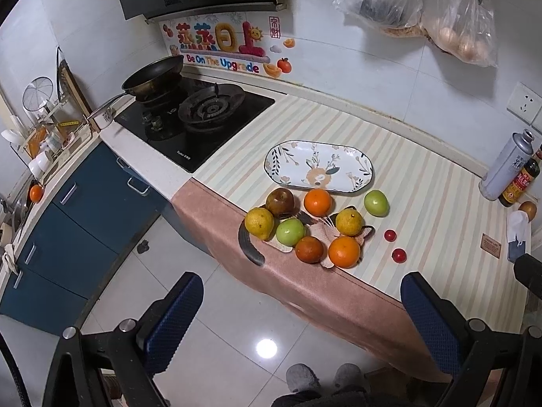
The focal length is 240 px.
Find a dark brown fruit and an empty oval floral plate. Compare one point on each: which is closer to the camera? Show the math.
Dark brown fruit: at (280, 201), depth ≈ 51.6 cm
Empty oval floral plate: at (319, 168), depth ≈ 62.6 cm
Depths: 51.6 < 62.6
Closer: dark brown fruit
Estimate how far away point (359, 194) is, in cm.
58.5
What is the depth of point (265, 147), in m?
0.683
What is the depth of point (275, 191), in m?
0.531
